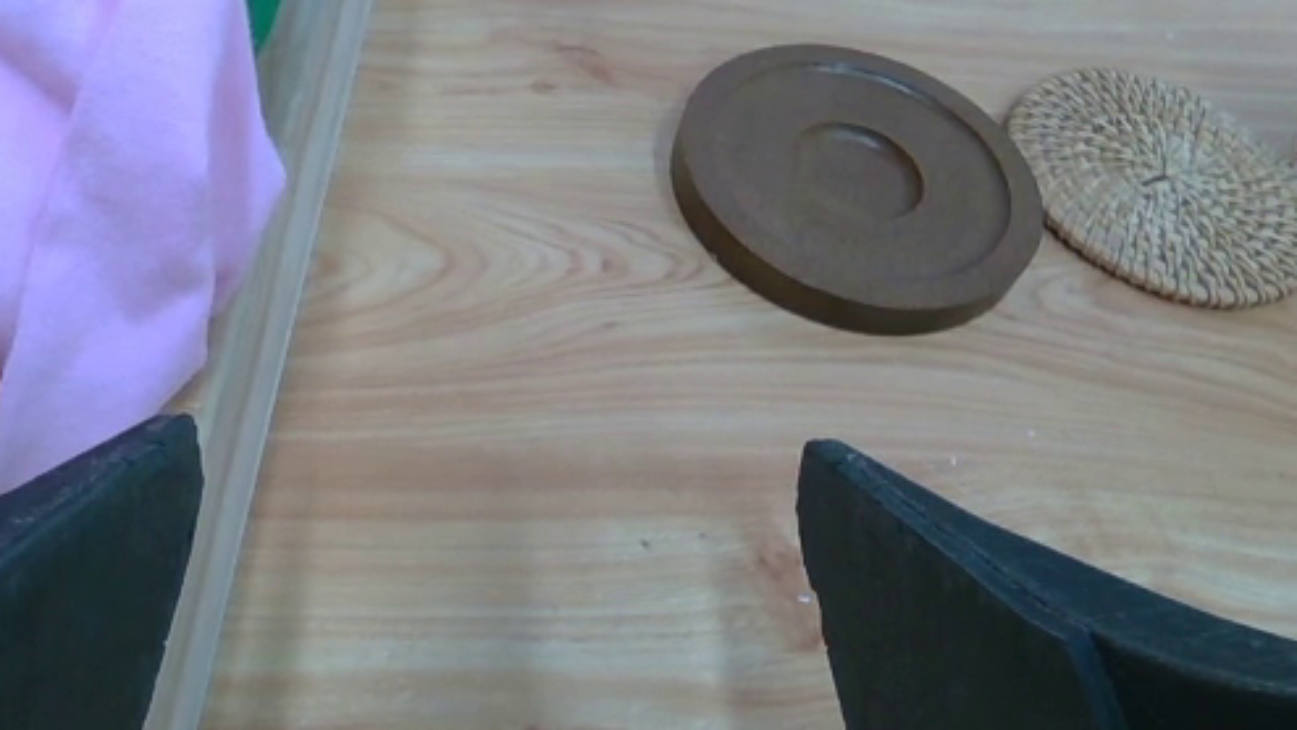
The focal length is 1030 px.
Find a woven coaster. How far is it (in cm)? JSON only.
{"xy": [1159, 185], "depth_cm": 31.9}
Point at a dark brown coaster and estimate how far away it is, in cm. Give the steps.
Position in the image: (838, 177)
Opposite edges: (686, 106), (1020, 273)
Size in pixels = √((1020 − 686)² + (273 − 106)²) = 373 px
Physical size ≈ 10.6 cm
Distance = focal length × physical size ÷ size in pixels = 1030 × 10.6 ÷ 373 = 29.3 cm
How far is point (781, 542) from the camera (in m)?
0.242
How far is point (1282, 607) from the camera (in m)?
0.243
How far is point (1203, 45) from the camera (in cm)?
37.6
